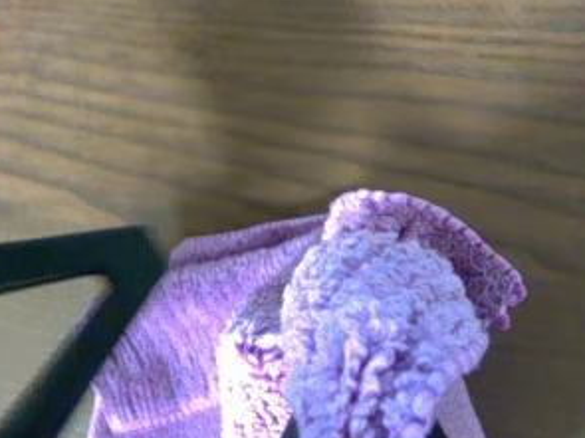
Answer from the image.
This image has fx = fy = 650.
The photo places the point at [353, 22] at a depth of 0.256 m.
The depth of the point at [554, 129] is 0.222 m.
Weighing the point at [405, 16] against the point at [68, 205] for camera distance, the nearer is the point at [405, 16].
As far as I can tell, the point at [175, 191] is 0.281 m from the camera.
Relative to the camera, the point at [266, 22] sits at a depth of 0.272 m.
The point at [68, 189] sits 0.303 m from the camera.
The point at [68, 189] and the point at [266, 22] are 0.118 m apart.
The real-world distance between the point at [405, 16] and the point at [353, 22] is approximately 0.021 m.
